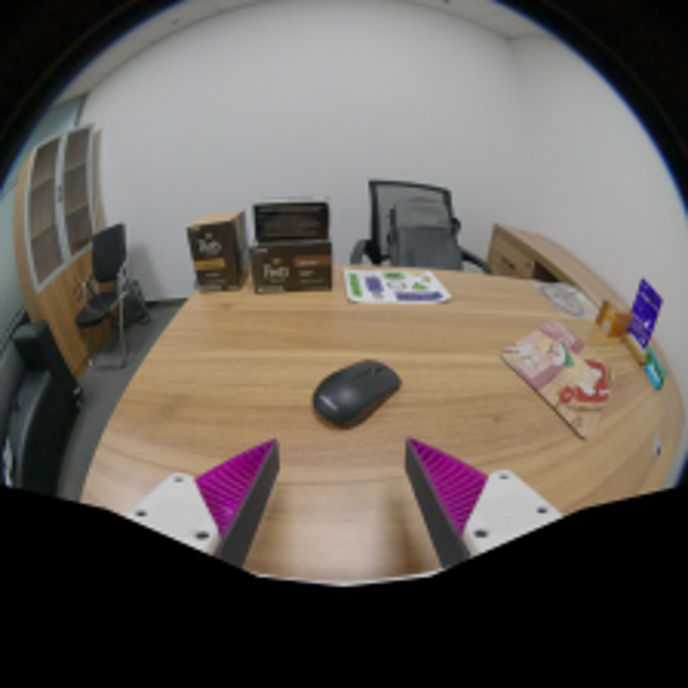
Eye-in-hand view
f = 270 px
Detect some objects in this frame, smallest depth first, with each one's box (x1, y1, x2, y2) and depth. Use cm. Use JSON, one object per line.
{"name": "black computer mouse", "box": [313, 359, 402, 427], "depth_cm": 27.1}
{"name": "white printed paper", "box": [344, 267, 452, 304], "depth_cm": 51.3}
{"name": "wooden cabinet", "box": [488, 224, 630, 310], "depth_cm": 101.5}
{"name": "black chair", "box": [350, 181, 491, 273], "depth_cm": 106.2}

